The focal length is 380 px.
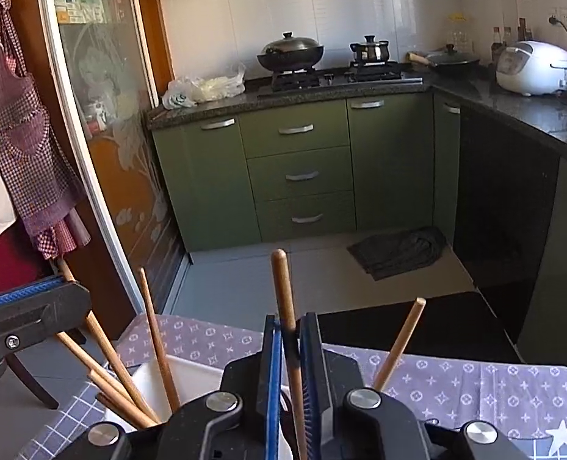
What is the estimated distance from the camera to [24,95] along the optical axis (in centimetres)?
90.3

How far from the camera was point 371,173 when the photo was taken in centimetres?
169.8

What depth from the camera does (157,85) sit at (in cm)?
172.6

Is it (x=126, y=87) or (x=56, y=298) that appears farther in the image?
(x=126, y=87)

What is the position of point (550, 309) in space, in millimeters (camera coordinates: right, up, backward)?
(738, -216, -830)

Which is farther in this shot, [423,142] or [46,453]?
[423,142]

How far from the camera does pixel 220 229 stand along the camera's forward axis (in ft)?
6.05

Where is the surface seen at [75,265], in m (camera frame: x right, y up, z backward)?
(-0.810, -0.134, -1.301)

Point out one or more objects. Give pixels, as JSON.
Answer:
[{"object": "wooden-handled utensil", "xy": [285, 281]}]

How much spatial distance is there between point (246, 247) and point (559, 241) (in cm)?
145.2

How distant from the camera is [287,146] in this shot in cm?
162.9

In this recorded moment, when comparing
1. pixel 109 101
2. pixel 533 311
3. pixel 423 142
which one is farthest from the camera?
pixel 423 142

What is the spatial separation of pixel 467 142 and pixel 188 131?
3.777ft

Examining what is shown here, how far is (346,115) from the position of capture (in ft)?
5.11

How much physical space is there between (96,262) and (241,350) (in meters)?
1.06

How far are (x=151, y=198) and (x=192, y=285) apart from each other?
0.47 meters

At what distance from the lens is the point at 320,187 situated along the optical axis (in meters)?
1.73

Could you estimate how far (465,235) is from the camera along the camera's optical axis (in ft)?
4.71
